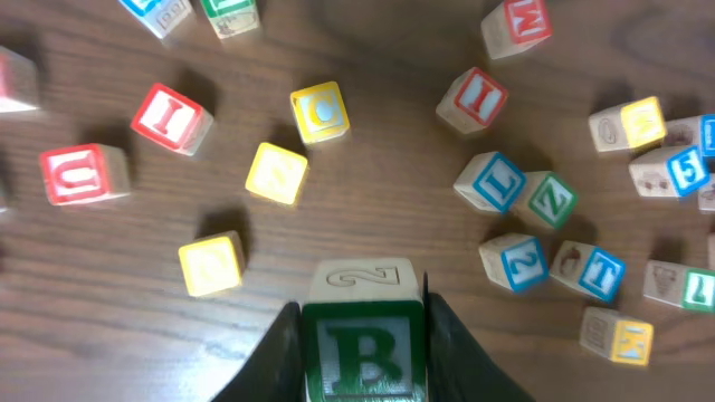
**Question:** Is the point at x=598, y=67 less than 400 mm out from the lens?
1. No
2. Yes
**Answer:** 2

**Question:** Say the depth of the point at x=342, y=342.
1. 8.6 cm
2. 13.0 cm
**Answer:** 1

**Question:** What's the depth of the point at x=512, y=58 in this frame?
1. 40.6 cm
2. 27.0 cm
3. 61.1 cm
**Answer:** 2

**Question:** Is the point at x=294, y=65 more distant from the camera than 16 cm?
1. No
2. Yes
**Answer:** 2

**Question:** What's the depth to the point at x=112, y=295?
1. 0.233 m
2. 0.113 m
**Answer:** 1

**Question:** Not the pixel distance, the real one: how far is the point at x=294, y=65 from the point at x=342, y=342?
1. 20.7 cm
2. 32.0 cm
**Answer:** 1

